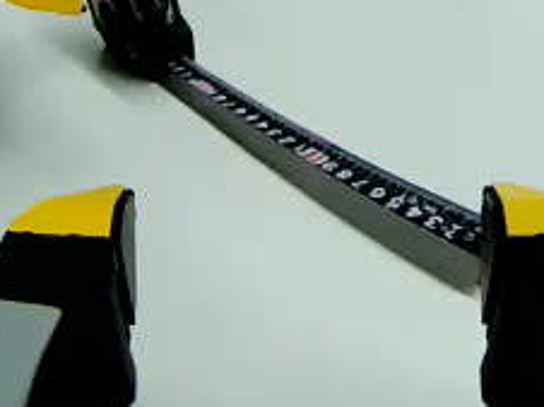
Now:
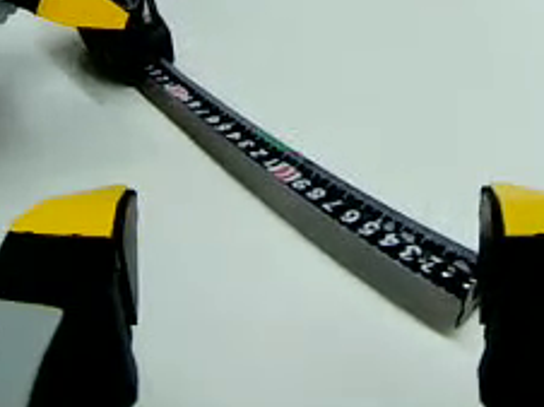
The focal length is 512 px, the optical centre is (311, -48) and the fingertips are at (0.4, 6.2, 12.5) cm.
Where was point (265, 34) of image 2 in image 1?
[281, 33]
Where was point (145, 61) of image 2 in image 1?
[168, 58]
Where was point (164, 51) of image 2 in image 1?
[186, 49]
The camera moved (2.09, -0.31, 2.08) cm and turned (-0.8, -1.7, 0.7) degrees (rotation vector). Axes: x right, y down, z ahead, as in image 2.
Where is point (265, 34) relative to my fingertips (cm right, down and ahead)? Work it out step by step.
In image 1: (281, 33)
Lens distortion: small
Corrected for the turn = (281, 33) rotated by (0.8, 1.7, -0.7) degrees = (297, 26)
Parallax in x = 297 - 265 = 32 px
Pixels from centre = 297 - 311 = -14 px
Depth = (focal length * move right - pixels from centre * move ahead) / parallax = (512 * 2.09 - (-14) * 2.08) / 32 = (1070.08 - (-29.12)) / 32 = 1099.2 / 32 = 34.4 cm
Right of the camera = (x - centre x) * depth / focal length = (265 - 311) * 34.4 / 512 = -3.1 cm
Down from the camera = (y - centre y) * depth / focal length = (34 - (-48)) * 34.4 / 512 = 5.5 cm
From the fingertips = (right, down, depth) - fingertips = (-3.1, 5.5, 34.4) - (0.4, 6.2, 12.5) = (-3.5, -0.7, 21.9) cm
Is that point where the fingertips would close? no
